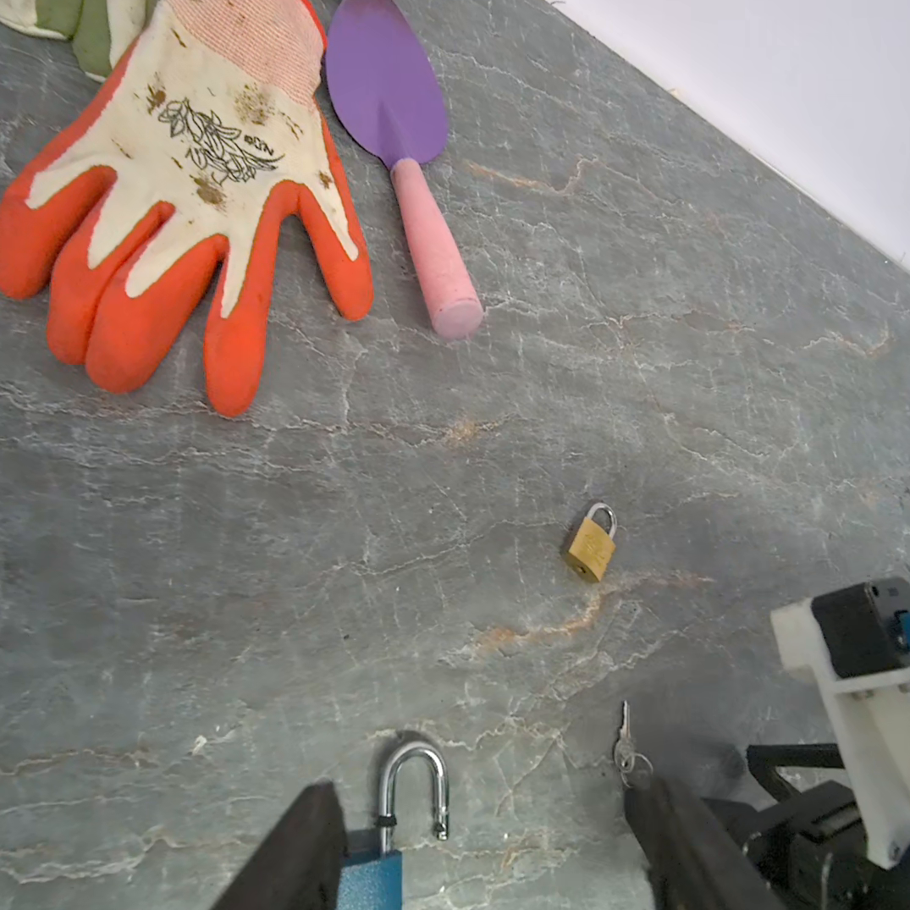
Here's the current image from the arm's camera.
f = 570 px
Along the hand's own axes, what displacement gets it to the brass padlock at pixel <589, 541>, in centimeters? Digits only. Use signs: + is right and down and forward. (6.0, 7.3, 20.3)
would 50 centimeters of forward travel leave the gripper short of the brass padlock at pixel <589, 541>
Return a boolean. false
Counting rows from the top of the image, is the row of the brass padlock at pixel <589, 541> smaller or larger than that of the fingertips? smaller
